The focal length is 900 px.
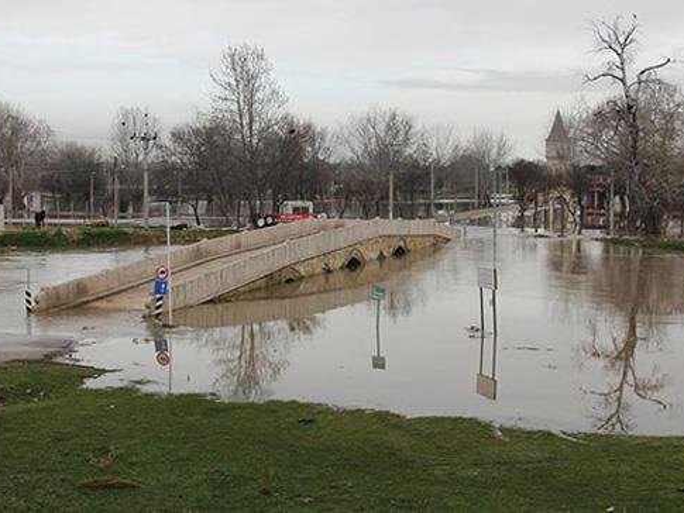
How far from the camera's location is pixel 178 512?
28.0ft

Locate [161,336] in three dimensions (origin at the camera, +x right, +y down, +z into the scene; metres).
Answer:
(-4.63, 2.04, 22.98)

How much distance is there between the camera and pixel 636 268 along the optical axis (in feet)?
149

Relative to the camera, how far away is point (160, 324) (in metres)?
24.9

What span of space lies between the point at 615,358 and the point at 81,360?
39.3 ft

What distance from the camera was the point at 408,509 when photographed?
28.8 feet

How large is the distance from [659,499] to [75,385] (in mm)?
10393

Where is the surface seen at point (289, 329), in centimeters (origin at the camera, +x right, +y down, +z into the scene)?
(-149, 207, 2562)

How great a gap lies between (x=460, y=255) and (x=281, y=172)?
1011 inches

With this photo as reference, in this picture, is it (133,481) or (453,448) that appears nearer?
(133,481)

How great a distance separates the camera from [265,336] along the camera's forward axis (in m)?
24.2

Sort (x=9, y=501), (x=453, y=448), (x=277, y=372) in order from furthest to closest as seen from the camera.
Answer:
(x=277, y=372) → (x=453, y=448) → (x=9, y=501)

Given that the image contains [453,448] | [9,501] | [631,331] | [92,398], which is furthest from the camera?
[631,331]

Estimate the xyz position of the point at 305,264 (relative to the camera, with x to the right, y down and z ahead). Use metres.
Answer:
(-1.64, 0.35, 40.20)

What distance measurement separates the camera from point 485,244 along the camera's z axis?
69433 mm

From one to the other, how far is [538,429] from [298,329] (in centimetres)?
1309

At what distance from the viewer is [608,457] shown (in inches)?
439

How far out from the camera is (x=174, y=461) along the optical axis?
10.5m

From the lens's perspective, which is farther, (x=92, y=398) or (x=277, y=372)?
(x=277, y=372)

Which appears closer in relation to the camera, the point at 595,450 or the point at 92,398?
the point at 595,450

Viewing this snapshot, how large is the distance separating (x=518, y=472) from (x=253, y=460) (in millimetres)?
3082

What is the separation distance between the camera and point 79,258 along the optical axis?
158 feet

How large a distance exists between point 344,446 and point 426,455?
109cm
